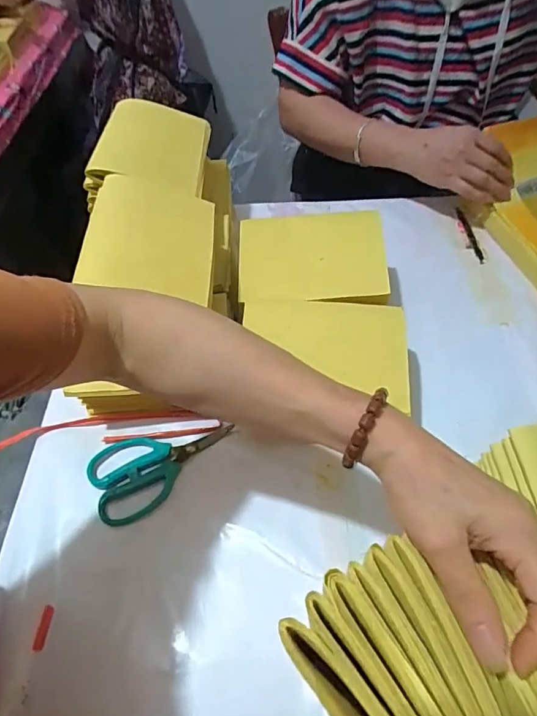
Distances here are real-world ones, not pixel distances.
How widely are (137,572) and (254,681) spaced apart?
0.14 m

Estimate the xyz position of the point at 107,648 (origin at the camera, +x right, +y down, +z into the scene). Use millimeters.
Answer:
(-136, 245, 385)

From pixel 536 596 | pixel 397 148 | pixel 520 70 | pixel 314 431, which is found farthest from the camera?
pixel 520 70

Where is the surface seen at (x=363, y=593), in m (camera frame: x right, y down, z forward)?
(0.052, 0.128, 0.247)

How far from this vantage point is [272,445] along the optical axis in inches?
18.78

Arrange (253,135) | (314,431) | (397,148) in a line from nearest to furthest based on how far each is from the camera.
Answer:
(314,431) → (397,148) → (253,135)

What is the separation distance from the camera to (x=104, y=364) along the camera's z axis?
282mm

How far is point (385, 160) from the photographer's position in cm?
66.3

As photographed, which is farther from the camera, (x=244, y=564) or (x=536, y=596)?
(x=244, y=564)

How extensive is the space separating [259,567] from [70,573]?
171mm

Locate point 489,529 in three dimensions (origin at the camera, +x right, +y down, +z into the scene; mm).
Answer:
(108, 84, 221)

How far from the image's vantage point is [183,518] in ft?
1.44

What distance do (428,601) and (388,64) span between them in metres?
0.75

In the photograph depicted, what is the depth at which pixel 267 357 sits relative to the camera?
0.937ft

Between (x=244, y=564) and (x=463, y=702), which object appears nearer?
(x=463, y=702)

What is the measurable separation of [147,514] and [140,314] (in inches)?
9.38

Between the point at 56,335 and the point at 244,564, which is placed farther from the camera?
the point at 244,564

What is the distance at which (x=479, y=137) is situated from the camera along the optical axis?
60.1cm

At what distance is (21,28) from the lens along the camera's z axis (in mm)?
1354

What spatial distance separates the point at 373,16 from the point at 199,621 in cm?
79.5

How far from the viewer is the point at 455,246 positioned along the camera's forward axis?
2.125ft

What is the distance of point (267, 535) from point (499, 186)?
0.55 m

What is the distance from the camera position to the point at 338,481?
1.490 ft
